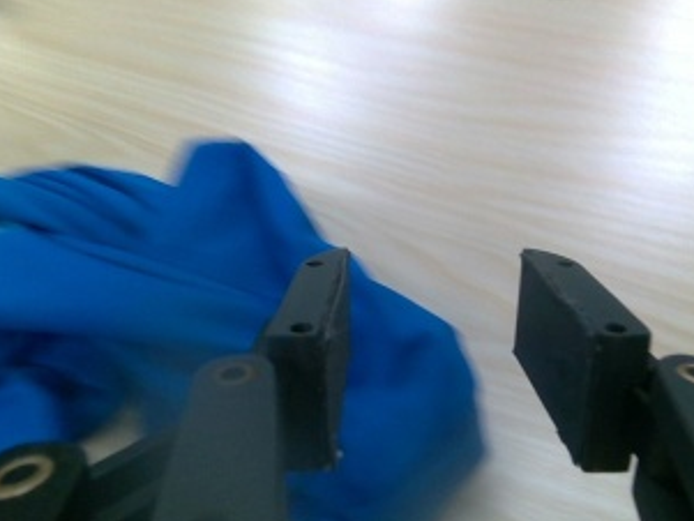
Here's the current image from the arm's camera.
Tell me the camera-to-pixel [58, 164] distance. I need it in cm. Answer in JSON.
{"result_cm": 24.8}
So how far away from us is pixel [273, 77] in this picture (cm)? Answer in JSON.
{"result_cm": 27.7}
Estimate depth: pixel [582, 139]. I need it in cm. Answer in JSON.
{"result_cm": 22.5}
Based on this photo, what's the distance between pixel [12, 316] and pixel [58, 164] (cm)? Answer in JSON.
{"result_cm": 14.3}
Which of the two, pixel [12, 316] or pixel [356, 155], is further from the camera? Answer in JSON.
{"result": "pixel [356, 155]"}
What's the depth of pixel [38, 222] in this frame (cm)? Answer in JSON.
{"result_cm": 16.5}
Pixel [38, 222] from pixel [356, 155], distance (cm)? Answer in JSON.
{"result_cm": 12.6}
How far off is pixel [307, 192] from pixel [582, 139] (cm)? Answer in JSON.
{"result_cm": 13.0}
